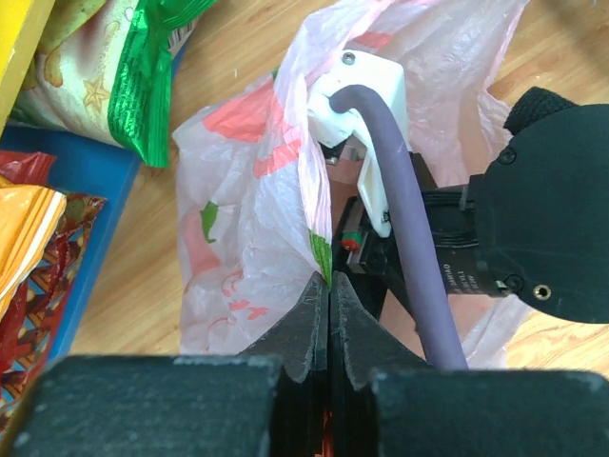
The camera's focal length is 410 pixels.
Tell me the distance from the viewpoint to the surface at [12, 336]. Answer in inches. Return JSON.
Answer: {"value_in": 12}
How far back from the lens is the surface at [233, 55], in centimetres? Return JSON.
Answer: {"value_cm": 37}
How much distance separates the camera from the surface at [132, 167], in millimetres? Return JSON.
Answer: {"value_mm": 367}
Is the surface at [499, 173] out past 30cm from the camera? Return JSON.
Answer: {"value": false}
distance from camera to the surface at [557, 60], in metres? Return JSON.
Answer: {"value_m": 0.32}
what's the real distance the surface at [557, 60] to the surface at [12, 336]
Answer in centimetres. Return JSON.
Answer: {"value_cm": 46}
